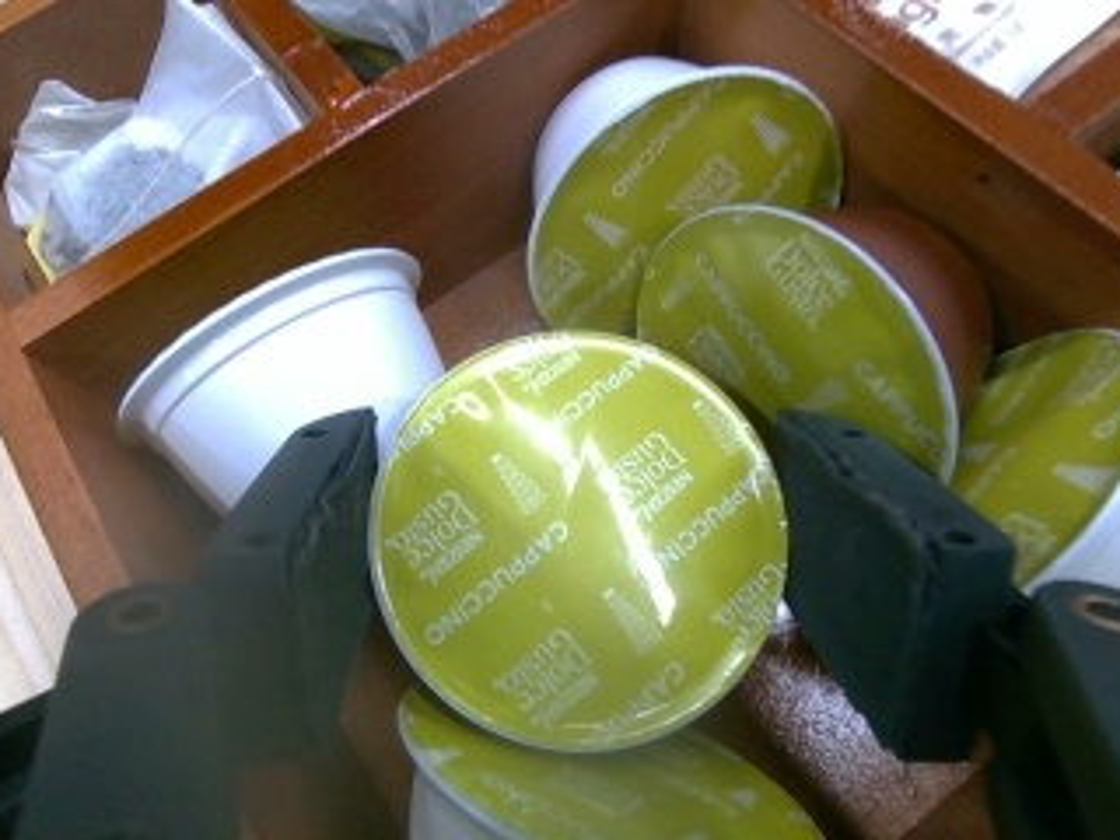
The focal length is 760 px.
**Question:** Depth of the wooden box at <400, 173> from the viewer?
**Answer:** 0.124 m

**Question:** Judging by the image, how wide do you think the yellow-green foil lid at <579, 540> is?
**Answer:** 0.046 m

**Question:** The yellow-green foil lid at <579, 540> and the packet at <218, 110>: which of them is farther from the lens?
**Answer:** The packet

